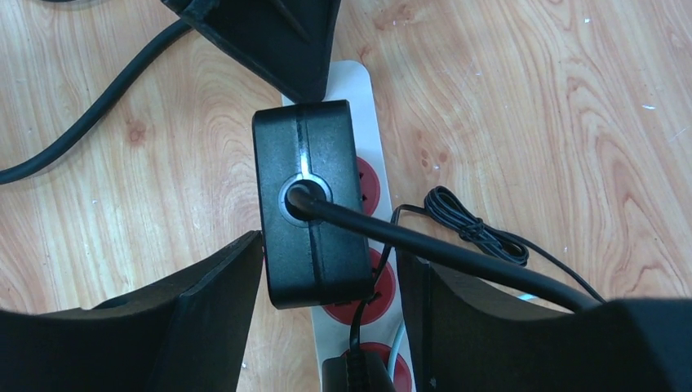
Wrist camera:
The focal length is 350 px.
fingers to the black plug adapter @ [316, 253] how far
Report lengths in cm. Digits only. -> 4.7
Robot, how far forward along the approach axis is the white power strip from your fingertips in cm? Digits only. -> 7.4
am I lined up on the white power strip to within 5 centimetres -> yep
